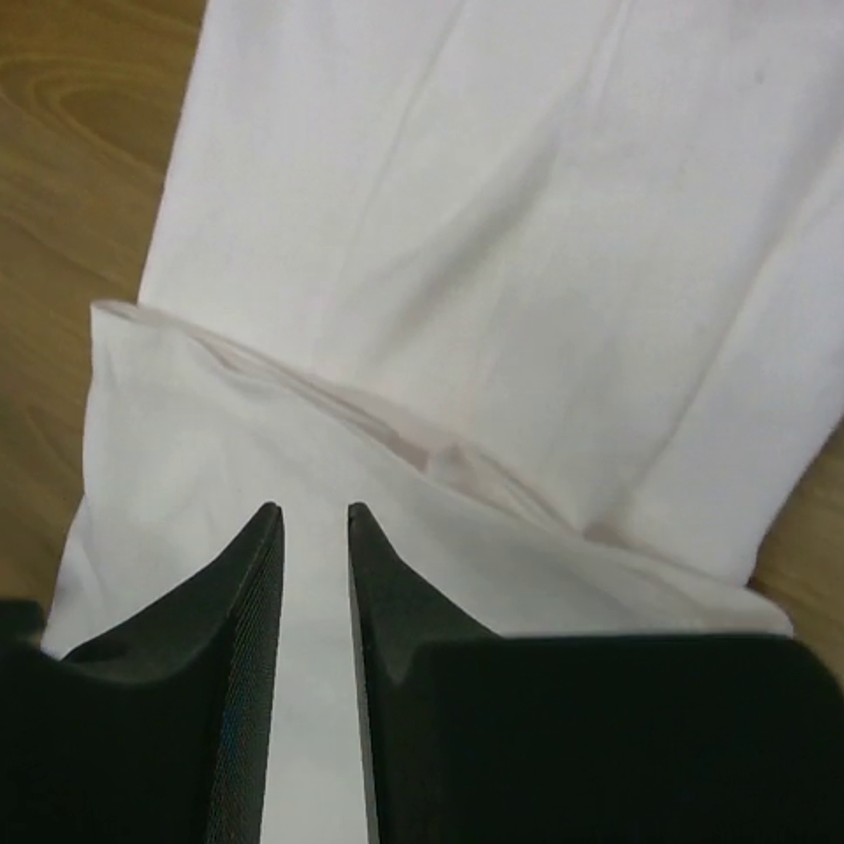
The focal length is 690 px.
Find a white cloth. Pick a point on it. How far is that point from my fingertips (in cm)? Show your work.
Where the fingertips would meet: at (312, 517), depth ≈ 14.9 cm
White cloth: at (521, 276), depth ≈ 20.0 cm
Forward = object depth - fingertip depth = 20.0 - 14.9 = 5.1 cm
Right of the fingertips ≈ 5.8 cm
Down from the fingertips ≈ -6.3 cm
Total distance = √(forward² + right² + down²) = √(5.1² + 5.8² + (-6.3)²) = 10.0 cm
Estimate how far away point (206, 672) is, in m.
0.073
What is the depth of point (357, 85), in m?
0.233
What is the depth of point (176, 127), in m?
0.285
